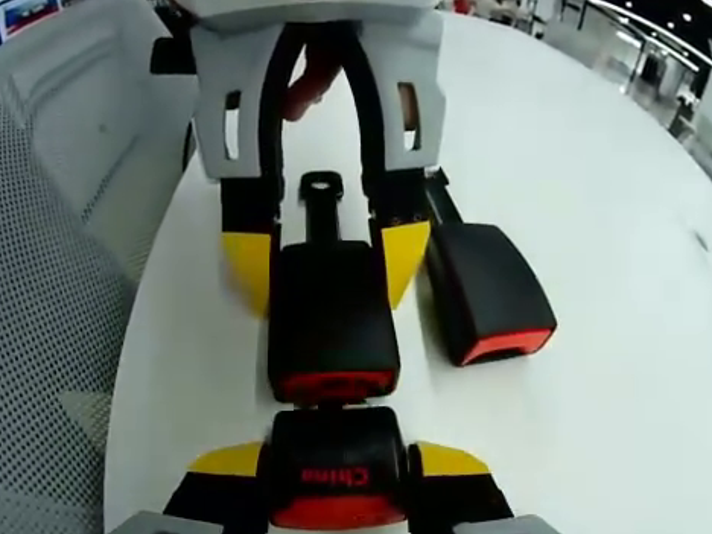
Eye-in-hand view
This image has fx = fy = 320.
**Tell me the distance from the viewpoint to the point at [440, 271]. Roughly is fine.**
158 mm

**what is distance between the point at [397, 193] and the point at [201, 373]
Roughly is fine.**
123 mm

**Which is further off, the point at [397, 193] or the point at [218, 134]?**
The point at [397, 193]

